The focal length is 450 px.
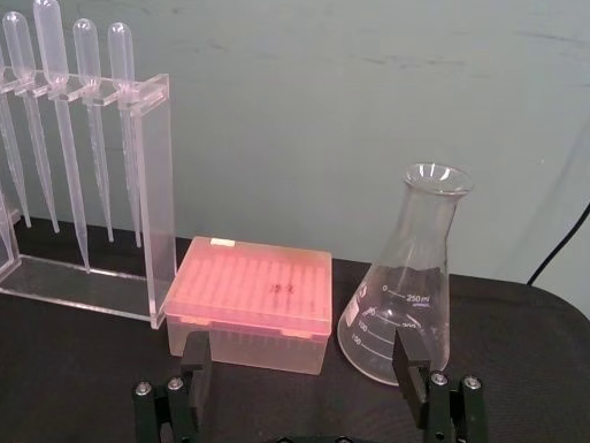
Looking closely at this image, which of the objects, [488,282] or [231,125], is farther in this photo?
[231,125]

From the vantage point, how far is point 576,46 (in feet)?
2.037

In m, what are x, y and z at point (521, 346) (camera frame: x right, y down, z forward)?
(0.188, 0.104, 0.390)

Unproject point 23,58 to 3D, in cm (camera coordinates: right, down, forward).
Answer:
(-16.9, -10.2, 26.7)

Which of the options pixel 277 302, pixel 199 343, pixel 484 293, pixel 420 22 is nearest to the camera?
pixel 199 343

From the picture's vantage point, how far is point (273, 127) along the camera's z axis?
69.7cm

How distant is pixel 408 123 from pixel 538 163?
0.214 metres

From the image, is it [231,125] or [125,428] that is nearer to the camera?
[125,428]

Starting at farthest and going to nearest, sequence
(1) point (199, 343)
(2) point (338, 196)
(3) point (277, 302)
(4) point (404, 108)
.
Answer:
(2) point (338, 196) → (4) point (404, 108) → (3) point (277, 302) → (1) point (199, 343)

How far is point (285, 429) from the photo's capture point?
0.986ft

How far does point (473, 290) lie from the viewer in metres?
0.443

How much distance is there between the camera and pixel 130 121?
0.894ft

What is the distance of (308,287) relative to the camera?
34.0 centimetres

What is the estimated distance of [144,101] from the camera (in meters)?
0.269

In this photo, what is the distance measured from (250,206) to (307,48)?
0.279 metres

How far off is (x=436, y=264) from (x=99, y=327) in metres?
0.256

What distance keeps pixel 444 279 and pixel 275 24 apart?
1.491ft

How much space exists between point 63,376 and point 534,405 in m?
0.338

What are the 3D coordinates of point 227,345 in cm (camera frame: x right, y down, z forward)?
(-4.9, 8.9, 32.7)

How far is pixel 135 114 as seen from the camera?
265 mm

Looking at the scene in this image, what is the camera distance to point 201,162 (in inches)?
28.96

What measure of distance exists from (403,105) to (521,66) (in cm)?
16.6

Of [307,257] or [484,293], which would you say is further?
[484,293]
